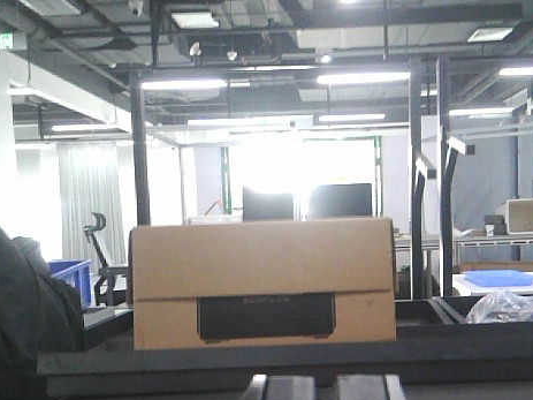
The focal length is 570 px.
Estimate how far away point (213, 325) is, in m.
1.002
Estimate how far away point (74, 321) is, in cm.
125.1
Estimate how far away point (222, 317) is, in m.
1.002
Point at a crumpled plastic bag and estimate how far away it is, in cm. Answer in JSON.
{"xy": [514, 308], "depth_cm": 171.2}
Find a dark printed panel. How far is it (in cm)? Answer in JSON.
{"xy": [267, 317], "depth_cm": 100.2}
